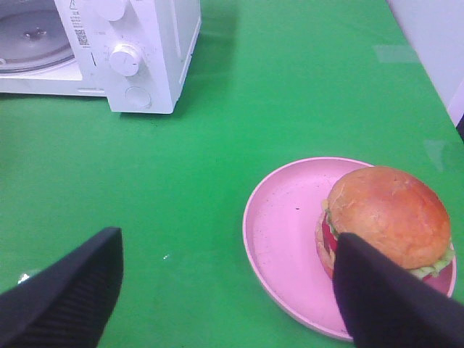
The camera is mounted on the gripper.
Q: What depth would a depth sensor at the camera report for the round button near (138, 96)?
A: about 50.3 centimetres
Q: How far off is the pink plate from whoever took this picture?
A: about 41.7 centimetres
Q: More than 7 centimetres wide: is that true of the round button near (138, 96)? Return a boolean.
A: false
